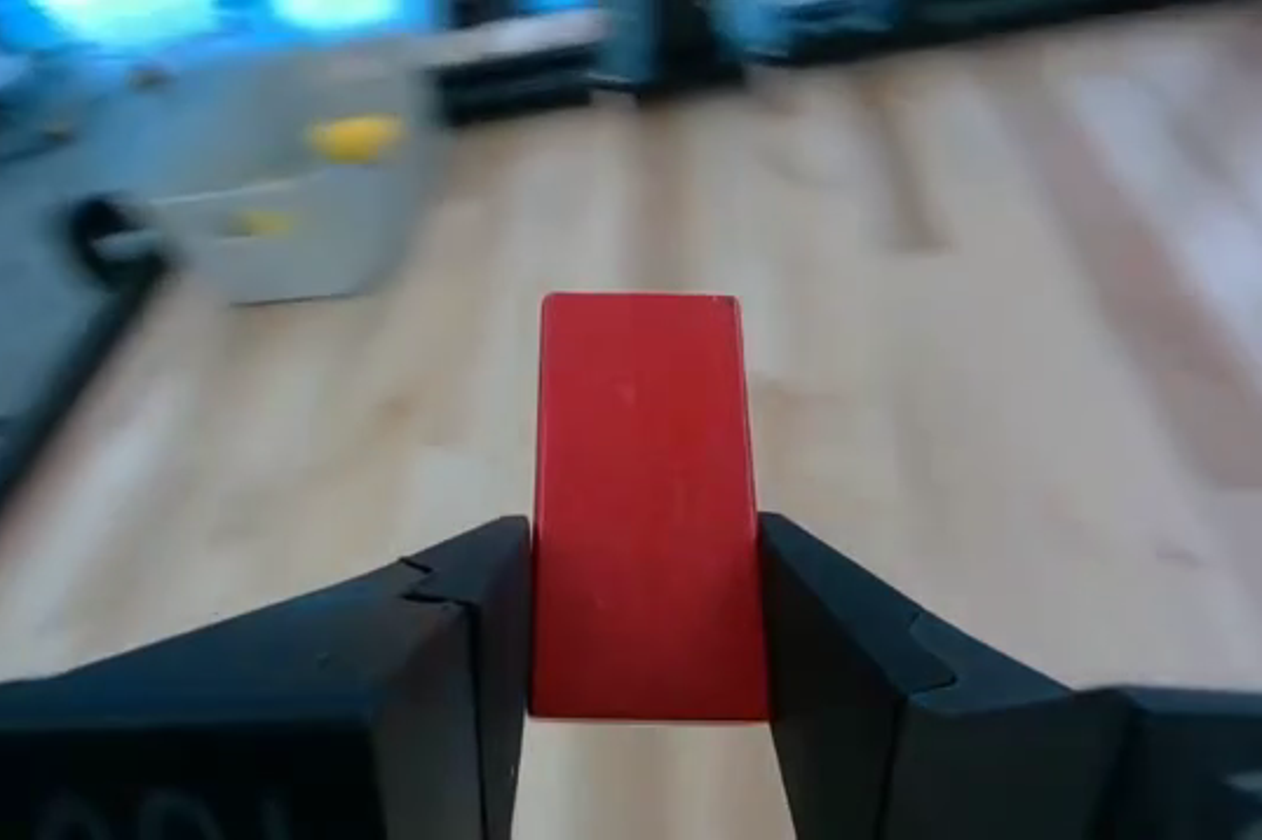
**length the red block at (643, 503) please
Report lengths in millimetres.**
58 mm

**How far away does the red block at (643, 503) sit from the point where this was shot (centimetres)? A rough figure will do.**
10 cm

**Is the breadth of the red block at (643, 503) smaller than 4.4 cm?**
yep

